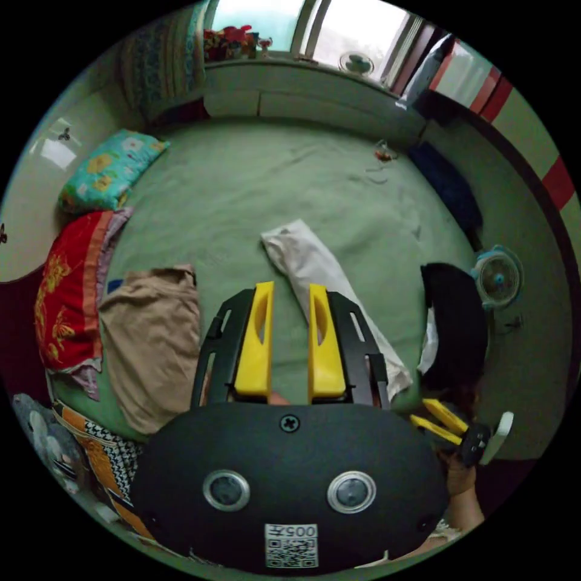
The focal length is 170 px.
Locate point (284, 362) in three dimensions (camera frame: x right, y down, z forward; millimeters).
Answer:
(-19, 154, 373)

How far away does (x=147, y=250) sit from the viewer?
0.387 metres

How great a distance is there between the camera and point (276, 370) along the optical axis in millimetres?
365

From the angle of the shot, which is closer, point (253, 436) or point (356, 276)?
point (253, 436)

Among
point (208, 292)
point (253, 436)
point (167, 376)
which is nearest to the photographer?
point (253, 436)

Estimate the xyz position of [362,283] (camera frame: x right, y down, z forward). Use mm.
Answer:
(195, -32, 459)

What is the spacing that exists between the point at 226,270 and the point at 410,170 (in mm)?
1309

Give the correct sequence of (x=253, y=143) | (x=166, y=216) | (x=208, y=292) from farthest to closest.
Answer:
(x=253, y=143) → (x=166, y=216) → (x=208, y=292)

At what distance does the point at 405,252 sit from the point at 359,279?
0.829ft

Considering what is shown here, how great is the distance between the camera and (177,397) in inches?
10.40

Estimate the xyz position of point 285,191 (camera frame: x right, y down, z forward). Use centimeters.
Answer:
(-2.7, -35.5, 52.4)

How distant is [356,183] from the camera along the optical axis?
2.035 ft

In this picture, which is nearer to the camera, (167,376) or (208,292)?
(167,376)

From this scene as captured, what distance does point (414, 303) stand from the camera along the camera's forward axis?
1.517ft

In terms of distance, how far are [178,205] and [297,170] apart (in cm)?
47.3

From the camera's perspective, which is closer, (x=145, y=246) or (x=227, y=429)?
(x=227, y=429)

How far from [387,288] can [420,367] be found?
26.0 cm

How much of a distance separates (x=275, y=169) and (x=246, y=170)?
11.7 cm

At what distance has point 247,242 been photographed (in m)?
0.434

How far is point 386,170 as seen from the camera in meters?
0.724

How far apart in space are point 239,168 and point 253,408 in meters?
0.747

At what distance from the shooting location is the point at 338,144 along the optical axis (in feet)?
2.455

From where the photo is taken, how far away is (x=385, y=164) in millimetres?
757
